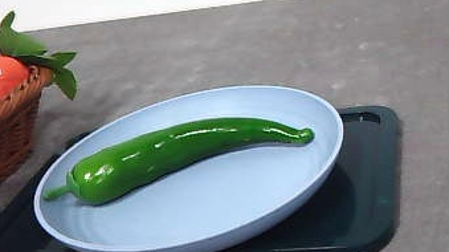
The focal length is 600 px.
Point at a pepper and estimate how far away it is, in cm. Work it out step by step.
Pixel: (103, 175)
Endpoints: (46, 191), (277, 123)
Span in pixels = sqrt((277 - 46)^2 + (191 - 123)^2) = 241 px
True span: about 15.7 cm
Depth = focal length * true span / span in pixels = 600 * 15.7 / 241 = 39.1 cm
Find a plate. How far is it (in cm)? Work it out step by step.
Pixel: (212, 204)
Endpoints: (42, 225), (342, 125)
Span in pixels = sqrt((342 - 42)^2 + (225 - 125)^2) = 316 px
True span: about 19.0 cm
Depth = focal length * true span / span in pixels = 600 * 19.0 / 316 = 36.1 cm
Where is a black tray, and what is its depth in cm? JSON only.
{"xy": [349, 220], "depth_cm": 34.3}
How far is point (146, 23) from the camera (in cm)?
76.2
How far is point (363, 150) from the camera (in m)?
0.406
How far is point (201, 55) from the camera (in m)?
0.631
